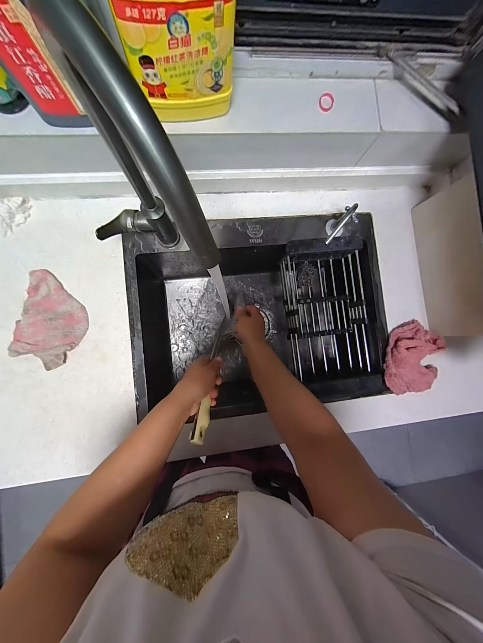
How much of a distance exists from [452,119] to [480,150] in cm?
11.0

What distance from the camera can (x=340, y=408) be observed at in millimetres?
529

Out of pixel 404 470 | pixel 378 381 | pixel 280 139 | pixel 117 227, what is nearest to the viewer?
pixel 117 227

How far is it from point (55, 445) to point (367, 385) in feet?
2.235

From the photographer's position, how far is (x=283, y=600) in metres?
0.171

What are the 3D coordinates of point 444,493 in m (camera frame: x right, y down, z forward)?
(0.970, 0.824, 1.106)

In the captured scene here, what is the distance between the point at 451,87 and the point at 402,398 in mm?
659

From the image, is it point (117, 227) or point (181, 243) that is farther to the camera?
point (181, 243)

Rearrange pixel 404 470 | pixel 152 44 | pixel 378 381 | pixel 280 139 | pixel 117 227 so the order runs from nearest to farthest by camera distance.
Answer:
pixel 152 44 < pixel 117 227 < pixel 280 139 < pixel 378 381 < pixel 404 470

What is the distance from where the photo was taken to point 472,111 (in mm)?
391

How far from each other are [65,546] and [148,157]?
0.354m

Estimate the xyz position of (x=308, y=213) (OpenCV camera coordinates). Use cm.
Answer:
(16.4, -26.5, 56.7)

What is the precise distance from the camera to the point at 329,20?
0.399 m

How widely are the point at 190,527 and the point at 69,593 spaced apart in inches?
4.58

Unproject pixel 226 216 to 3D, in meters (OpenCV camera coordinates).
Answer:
(-0.034, -0.242, 0.536)

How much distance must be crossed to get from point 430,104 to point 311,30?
26.2cm

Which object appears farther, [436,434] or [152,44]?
[436,434]

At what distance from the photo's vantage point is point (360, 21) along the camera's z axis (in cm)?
40.7

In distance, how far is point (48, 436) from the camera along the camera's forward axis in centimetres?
46.0

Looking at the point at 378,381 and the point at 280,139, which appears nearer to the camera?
the point at 280,139

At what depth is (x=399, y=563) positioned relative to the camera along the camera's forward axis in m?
0.184

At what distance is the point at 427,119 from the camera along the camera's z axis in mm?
453

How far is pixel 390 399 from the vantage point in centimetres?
55.5
